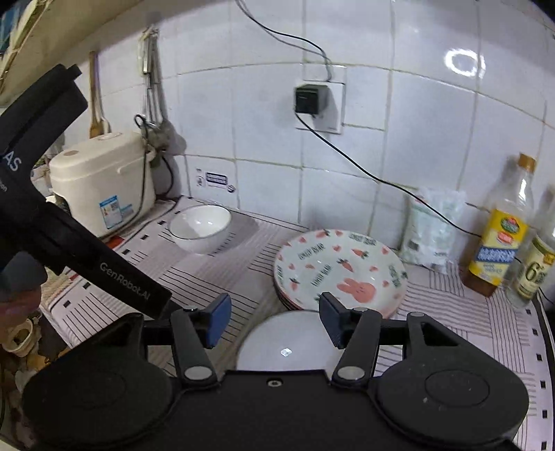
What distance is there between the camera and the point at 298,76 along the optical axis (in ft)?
1.25

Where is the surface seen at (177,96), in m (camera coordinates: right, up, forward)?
(-0.221, 0.333, 0.497)

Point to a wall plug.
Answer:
(310, 99)

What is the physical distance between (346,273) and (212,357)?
229 millimetres

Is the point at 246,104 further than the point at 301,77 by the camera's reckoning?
Yes

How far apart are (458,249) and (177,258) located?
54.1 centimetres

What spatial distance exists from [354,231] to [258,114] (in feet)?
0.98

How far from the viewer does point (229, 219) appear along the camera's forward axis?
449 mm

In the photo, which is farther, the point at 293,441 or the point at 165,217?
the point at 165,217

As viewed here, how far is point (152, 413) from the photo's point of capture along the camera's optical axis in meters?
0.04

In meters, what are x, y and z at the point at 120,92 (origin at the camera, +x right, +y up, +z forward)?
(-0.435, 0.423, 0.550)

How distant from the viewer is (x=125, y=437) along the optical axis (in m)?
0.03

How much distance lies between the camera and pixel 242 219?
0.56m

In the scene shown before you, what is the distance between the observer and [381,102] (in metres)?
0.35

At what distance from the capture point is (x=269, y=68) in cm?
39.2

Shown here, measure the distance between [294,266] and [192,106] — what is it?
41.1cm

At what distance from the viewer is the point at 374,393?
49mm

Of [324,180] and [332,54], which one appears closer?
[332,54]

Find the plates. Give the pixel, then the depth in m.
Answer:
(340, 271), 0.390 m
